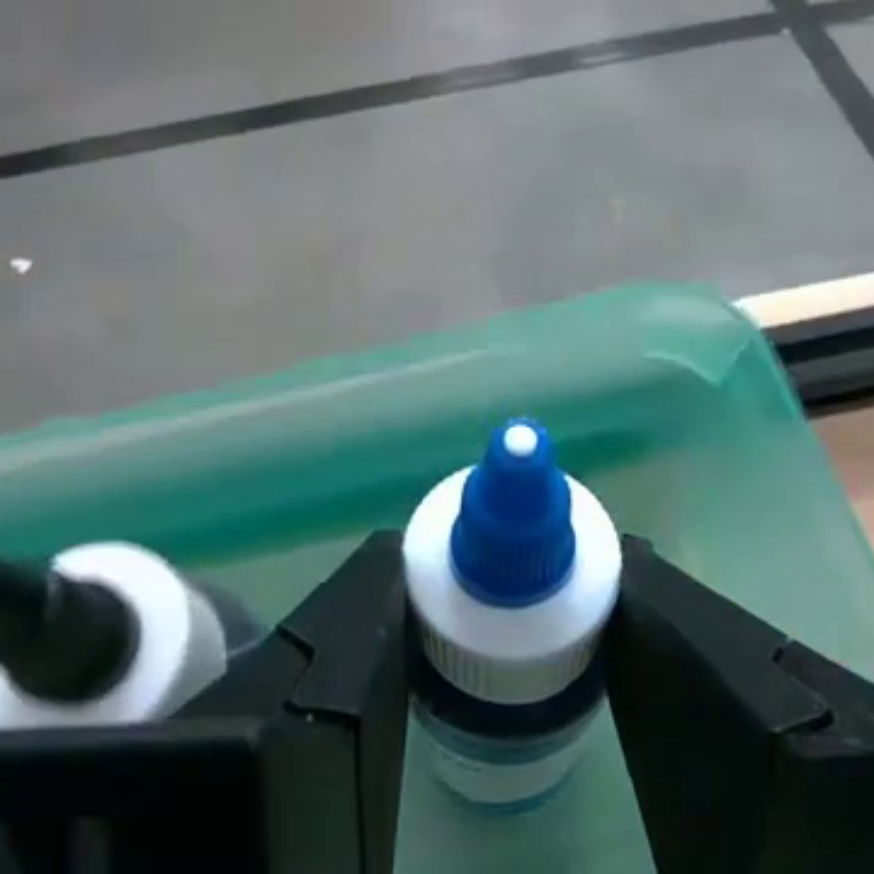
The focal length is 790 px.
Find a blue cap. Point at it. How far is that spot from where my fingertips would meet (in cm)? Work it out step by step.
Where the fingertips would meet: pixel (528, 581), depth: about 11.0 cm
Blue cap: pixel (511, 537), depth: about 8.2 cm
Forward = object depth - fingertip depth = 8.2 - 11.0 = -2.8 cm
Right of the fingertips: about -0.4 cm
Down from the fingertips: about -0.9 cm
Total distance = sqrt(forward^2 + right^2 + down^2) = sqrt((-2.8)^2 + (-0.4)^2 + (-0.9)^2) = 3.0 cm
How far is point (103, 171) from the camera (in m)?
1.421
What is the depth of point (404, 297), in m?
1.227
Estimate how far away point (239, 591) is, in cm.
19.9
